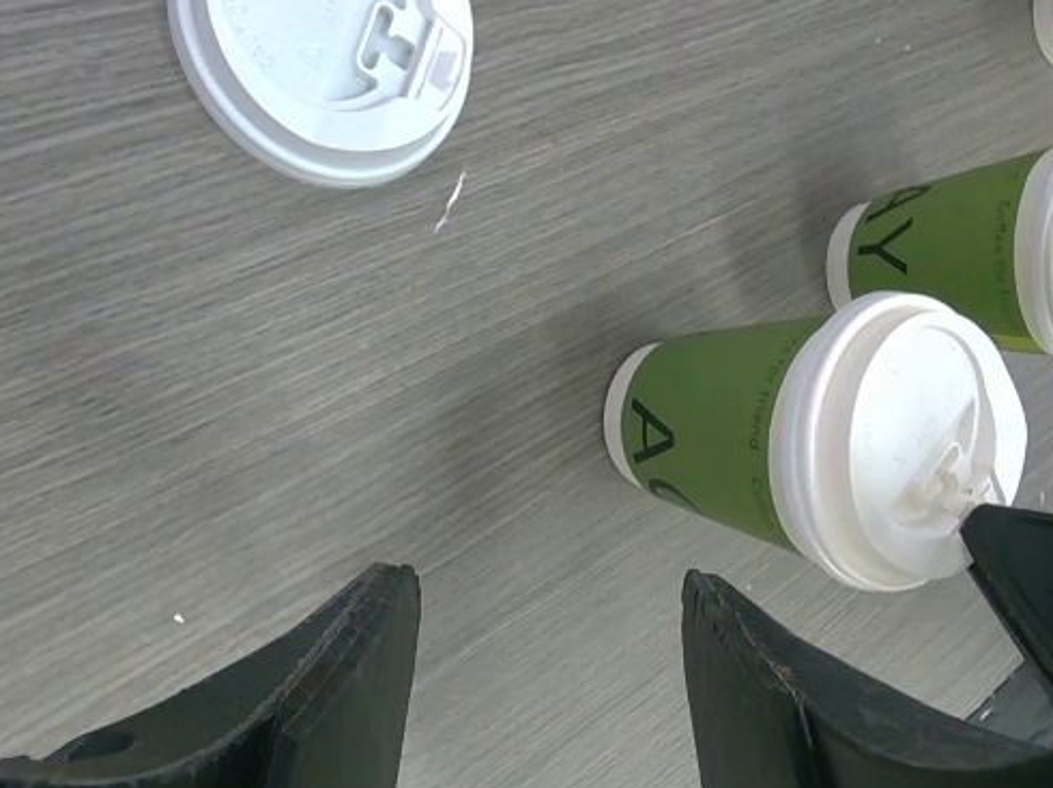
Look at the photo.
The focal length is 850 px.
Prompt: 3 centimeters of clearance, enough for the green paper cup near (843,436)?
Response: Nope

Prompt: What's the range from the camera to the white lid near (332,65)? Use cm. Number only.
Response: 24.2

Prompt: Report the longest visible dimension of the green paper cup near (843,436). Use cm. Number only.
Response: 12.3

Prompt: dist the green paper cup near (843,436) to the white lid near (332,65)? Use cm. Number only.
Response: 17.9

